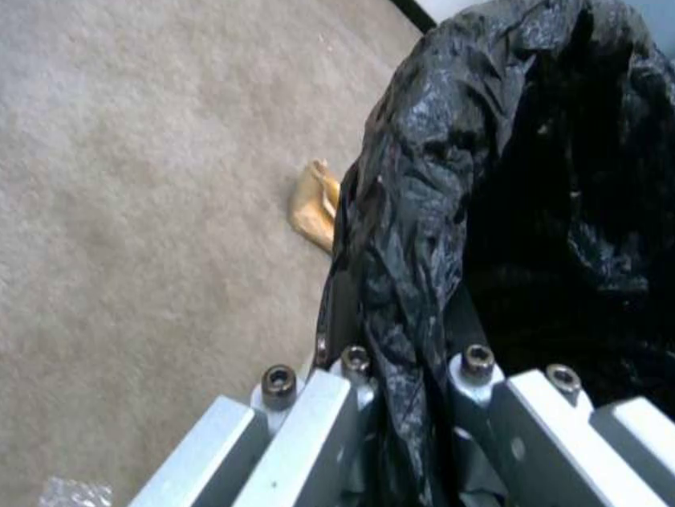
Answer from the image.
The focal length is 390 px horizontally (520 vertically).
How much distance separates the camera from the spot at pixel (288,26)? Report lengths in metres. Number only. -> 0.840
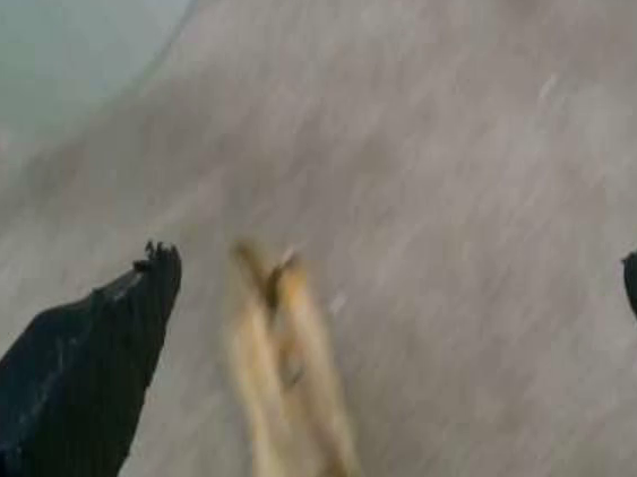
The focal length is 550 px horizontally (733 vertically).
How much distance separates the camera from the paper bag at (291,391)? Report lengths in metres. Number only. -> 0.431
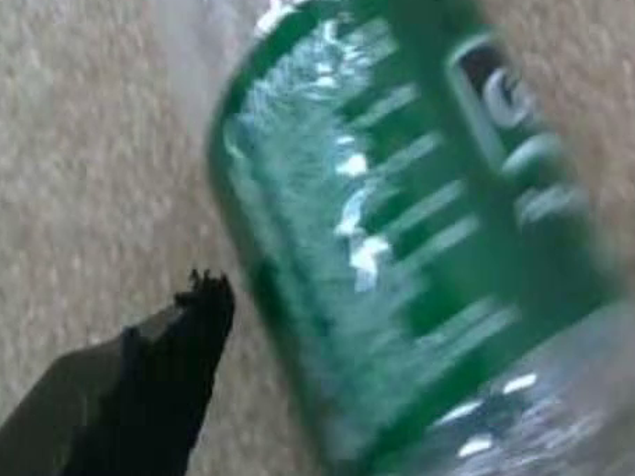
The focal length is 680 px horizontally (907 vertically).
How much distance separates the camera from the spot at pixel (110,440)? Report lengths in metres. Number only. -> 0.092
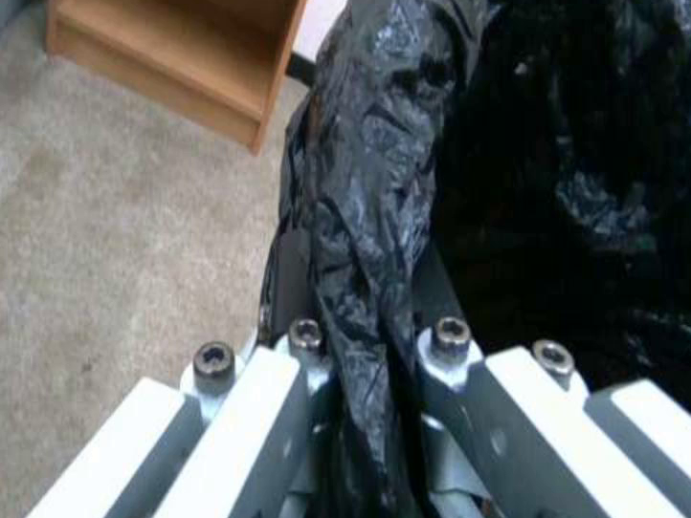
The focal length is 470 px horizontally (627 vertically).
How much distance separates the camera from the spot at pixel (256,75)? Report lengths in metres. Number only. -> 0.895
